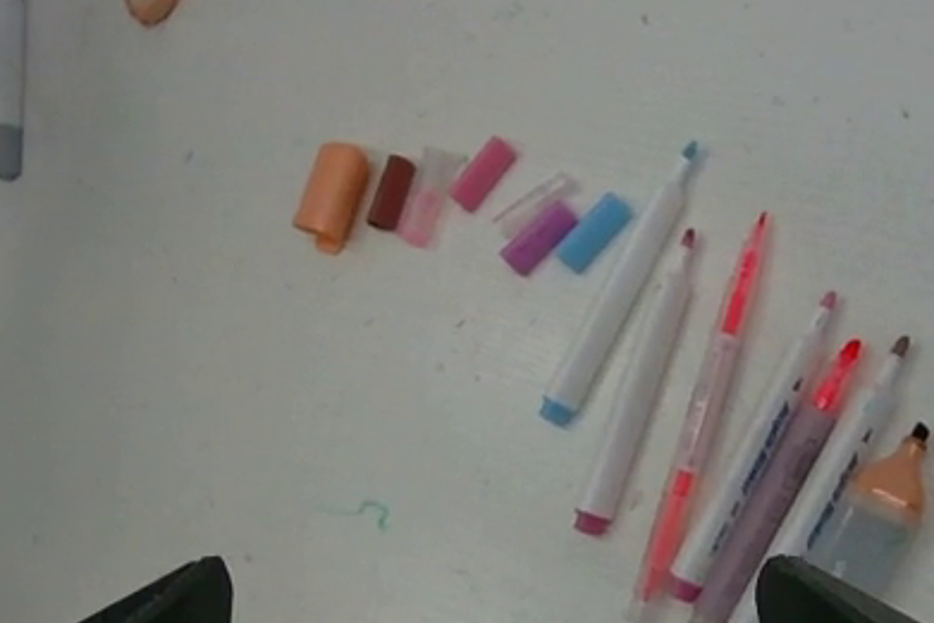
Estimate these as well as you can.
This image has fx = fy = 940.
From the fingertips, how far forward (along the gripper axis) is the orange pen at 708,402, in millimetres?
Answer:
About 122 mm, forward only.
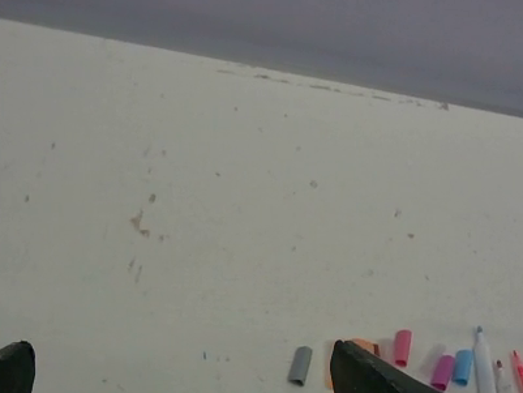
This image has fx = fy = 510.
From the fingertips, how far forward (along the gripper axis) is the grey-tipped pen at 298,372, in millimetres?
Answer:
About 124 mm, forward only.
